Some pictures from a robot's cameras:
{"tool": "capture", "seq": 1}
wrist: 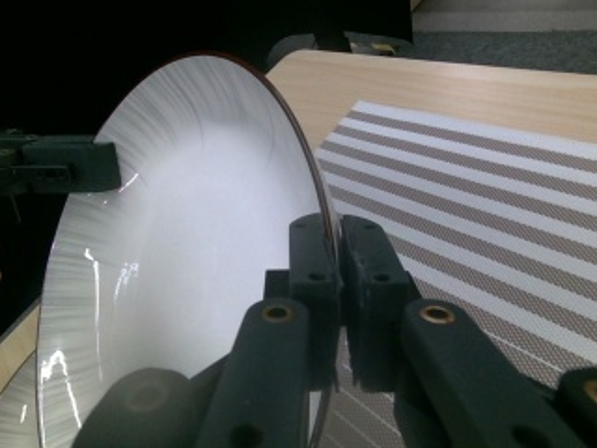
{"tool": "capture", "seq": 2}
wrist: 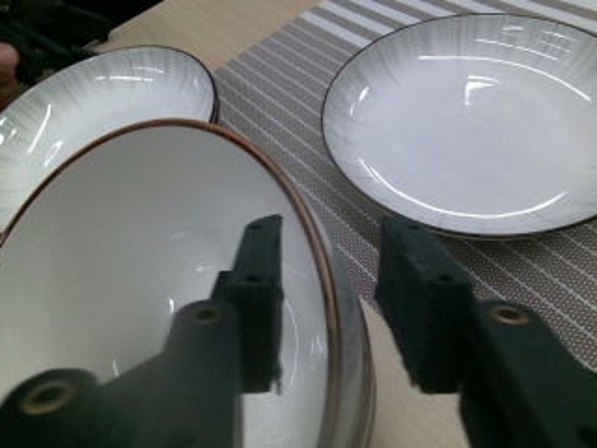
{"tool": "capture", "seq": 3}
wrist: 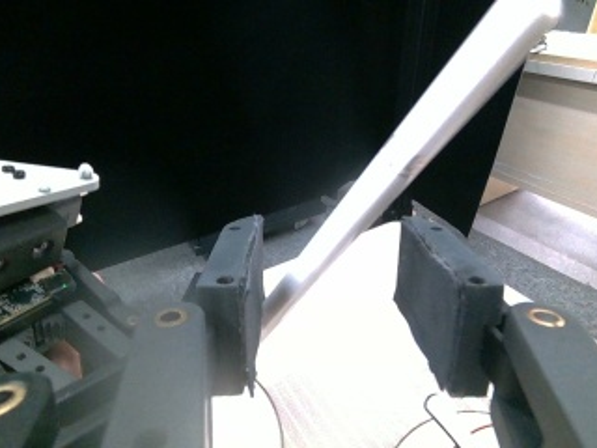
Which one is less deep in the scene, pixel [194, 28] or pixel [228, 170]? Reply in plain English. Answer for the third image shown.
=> The nearer one is pixel [194, 28].
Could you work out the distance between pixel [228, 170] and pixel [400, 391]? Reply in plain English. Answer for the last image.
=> Straight line: 115 cm.
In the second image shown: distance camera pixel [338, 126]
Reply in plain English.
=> Close to 26 cm.
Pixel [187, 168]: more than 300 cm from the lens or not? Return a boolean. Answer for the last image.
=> false
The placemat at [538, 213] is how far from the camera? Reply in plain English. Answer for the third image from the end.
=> About 27 cm from the camera.
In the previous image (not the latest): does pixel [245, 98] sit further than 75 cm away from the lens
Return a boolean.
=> false
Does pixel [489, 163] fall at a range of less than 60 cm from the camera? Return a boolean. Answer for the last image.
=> false
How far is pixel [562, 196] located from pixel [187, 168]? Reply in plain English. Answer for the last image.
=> approx 135 cm
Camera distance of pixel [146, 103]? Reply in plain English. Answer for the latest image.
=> Its depth is about 117 cm.
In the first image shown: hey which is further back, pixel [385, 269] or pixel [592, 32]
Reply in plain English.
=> It's pixel [592, 32].
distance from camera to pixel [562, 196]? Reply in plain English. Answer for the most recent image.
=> I'd say 148 cm.
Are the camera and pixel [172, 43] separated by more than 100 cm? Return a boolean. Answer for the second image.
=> false
